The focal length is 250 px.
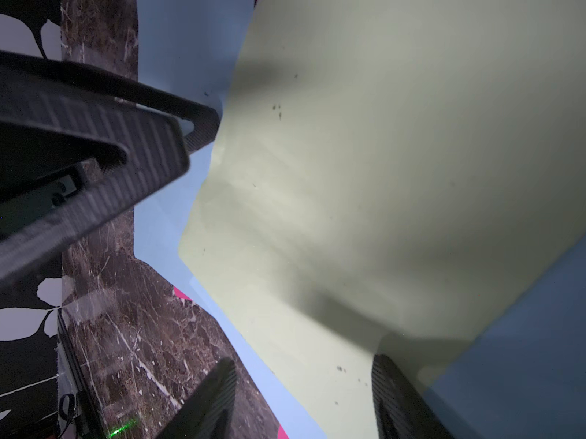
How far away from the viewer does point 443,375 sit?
79 millimetres

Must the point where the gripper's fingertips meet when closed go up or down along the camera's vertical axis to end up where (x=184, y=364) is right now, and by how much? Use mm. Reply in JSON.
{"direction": "down", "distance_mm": 55}

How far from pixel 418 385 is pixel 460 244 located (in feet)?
0.162

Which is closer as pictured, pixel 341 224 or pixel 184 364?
pixel 341 224

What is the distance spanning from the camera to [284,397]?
0.126m

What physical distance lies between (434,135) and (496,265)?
0.039 m

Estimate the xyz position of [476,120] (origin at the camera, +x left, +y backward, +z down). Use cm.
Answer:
(-5.1, -6.7, -2.5)

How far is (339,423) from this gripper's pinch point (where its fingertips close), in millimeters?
37

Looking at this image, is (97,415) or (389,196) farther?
(97,415)

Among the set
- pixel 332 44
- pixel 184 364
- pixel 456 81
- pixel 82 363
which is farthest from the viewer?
pixel 82 363

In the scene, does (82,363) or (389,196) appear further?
(82,363)

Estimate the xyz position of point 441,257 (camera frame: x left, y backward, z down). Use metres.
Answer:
(-0.047, -0.077, 0.011)

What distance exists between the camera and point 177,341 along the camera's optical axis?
20.2cm

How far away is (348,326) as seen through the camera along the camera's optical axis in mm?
99

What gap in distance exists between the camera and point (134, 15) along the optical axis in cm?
22.3

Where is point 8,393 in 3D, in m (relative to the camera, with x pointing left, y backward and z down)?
(0.604, -0.535, 0.346)

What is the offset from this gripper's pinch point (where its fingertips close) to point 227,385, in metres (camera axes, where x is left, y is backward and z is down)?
(0.026, 0.010, 0.000)

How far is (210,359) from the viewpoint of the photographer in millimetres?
172

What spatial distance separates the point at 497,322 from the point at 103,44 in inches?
15.42

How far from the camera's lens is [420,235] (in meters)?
0.079

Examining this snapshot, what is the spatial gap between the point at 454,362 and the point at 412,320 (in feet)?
0.053

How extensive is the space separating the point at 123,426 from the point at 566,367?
16.51 inches

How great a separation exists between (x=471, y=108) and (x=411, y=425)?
8.0 centimetres

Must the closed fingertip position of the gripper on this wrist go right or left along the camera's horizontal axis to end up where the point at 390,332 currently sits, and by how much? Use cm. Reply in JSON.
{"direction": "right", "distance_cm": 3.2}

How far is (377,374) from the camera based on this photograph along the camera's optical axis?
0.085m

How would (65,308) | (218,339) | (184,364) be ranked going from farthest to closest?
(65,308)
(184,364)
(218,339)

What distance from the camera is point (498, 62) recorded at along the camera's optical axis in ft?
0.207
